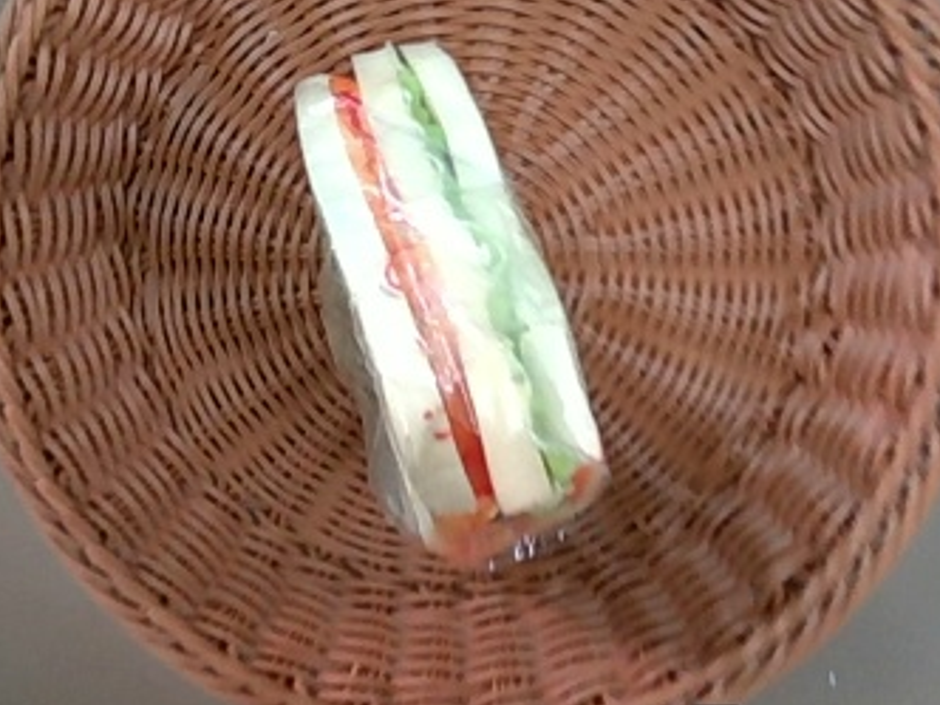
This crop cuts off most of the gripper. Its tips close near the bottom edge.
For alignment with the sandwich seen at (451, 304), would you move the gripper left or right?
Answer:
right
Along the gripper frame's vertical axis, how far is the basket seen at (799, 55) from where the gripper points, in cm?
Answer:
up 10.3 cm
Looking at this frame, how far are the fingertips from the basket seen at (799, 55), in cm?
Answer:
23.5 cm
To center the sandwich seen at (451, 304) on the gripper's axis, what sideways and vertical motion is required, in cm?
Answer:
right 1.6 cm, up 4.0 cm
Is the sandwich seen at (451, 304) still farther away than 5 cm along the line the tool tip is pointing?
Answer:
yes
